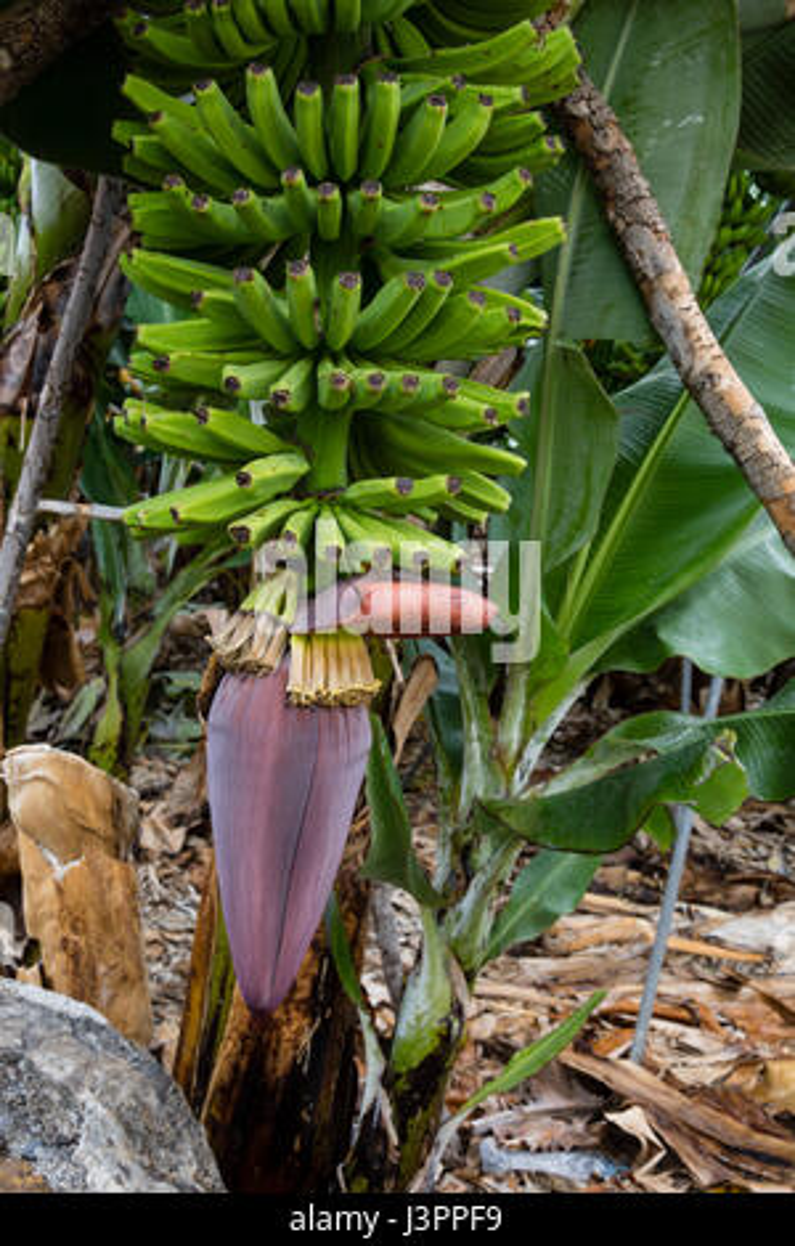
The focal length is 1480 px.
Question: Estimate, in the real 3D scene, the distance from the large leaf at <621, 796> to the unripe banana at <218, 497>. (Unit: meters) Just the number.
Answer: 0.56

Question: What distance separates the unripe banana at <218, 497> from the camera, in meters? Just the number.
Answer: 1.04

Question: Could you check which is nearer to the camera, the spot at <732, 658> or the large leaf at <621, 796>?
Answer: large leaf at <621, 796>

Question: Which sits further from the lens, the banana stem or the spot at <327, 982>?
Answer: spot at <327, 982>

